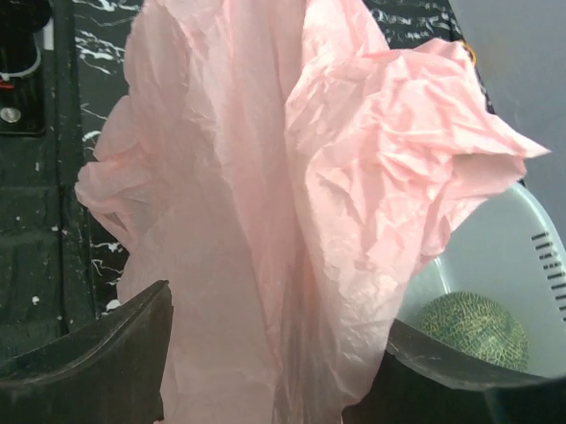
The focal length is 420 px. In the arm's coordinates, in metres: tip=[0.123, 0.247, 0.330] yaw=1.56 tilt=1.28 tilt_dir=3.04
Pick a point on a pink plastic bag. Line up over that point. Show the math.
Pink plastic bag: at (322, 189)
Going straight down, the gripper lands at: (248, 287)
Offset right in the image: about -0.006 m (measured in the arm's xy plane; from this camera angle, the point appears right of the landing spot)
Offset up in the image: about 0.002 m
Image right, in the arm's axes = (cos(yaw), sin(yaw)) = (cos(1.56), sin(1.56)) = (0.011, 1.000)
Image up, in the arm's axes = (-sin(yaw), cos(yaw)) = (-1.000, 0.011)
Move = offset right * image right + offset up * image up = -0.006 * (0.011, 1.000) + 0.002 * (-1.000, 0.011) = (-0.002, -0.006) m
Target = tip + move = (0.123, 0.247) + (-0.002, -0.006) = (0.121, 0.241) m
Length of the move = sqrt((-0.002)^2 + (-0.006)^2) = 0.006 m
Lined up before the move (within 0.02 m)? 0.006 < 0.02, so yes
